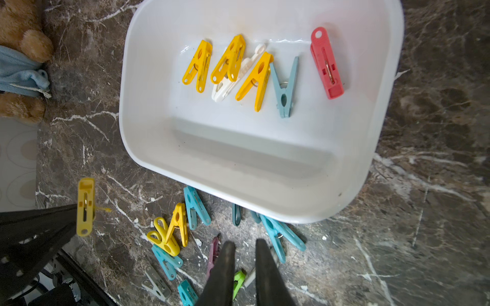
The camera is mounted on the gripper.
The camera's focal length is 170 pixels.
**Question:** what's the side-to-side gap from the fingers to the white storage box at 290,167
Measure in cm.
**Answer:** Estimate: 5cm right.

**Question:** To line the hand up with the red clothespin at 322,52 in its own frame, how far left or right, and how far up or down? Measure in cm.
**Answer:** It's 7cm right and 9cm up.

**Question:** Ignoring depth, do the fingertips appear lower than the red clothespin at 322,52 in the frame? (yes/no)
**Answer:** Yes.

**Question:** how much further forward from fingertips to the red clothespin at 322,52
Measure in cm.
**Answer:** Something like 10cm.

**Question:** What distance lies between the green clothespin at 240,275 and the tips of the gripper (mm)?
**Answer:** Close to 146mm.

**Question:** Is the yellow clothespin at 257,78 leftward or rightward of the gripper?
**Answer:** Right!

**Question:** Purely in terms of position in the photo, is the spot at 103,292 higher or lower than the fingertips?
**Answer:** The spot at 103,292 is lower in the photo.

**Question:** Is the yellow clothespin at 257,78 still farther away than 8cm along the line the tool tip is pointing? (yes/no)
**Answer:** yes

